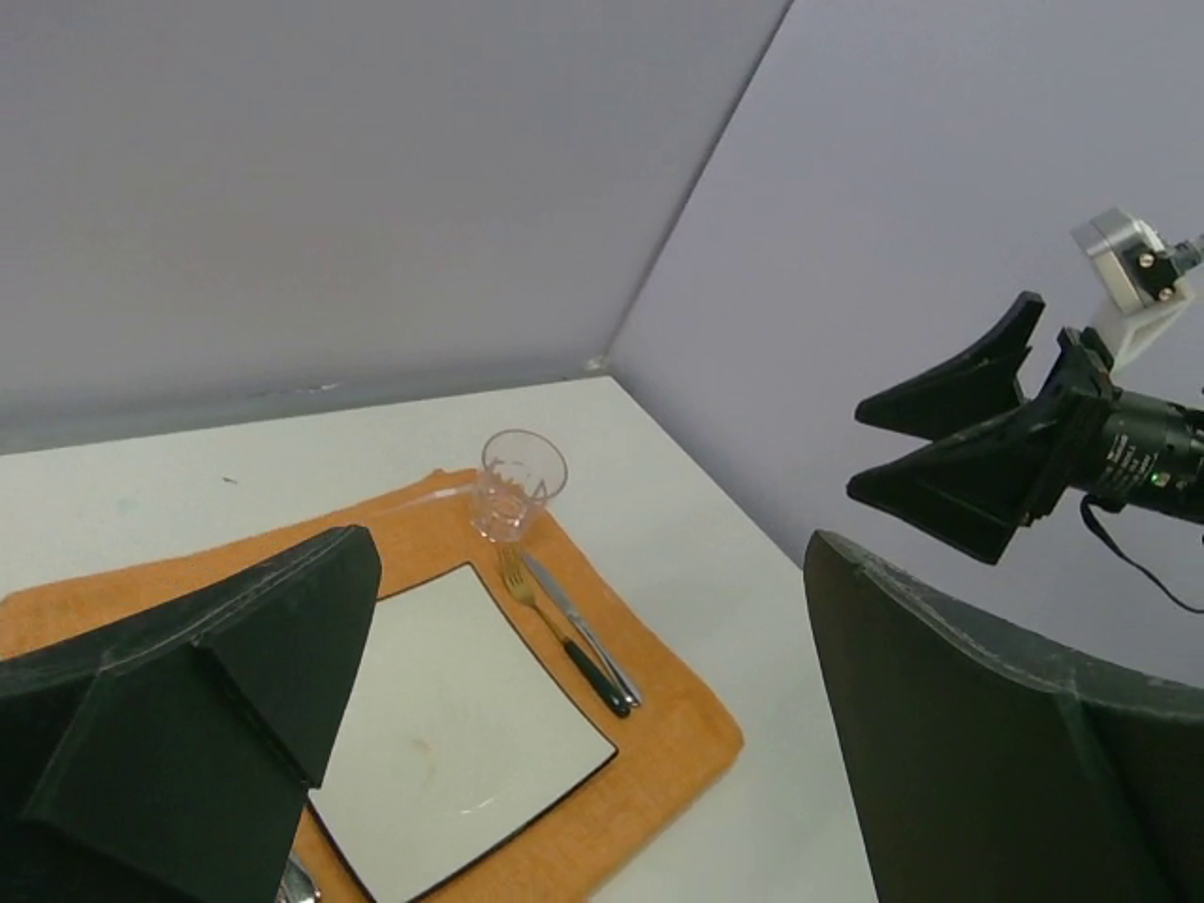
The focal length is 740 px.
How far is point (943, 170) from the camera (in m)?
0.771
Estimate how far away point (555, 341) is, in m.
1.025
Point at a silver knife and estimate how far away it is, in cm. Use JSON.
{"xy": [537, 569], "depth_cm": 72.1}
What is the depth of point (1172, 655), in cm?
72.0
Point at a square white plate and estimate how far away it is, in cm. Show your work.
Location: (461, 742)
Edges: (319, 817), (530, 653)
Apparent size = √((530 - 319)² + (817 - 653)²) = 267 px
Physical size ≈ 20.6 cm
Depth = focal length · physical size / apparent size = 740 · 20.6 / 267 = 57.1 cm
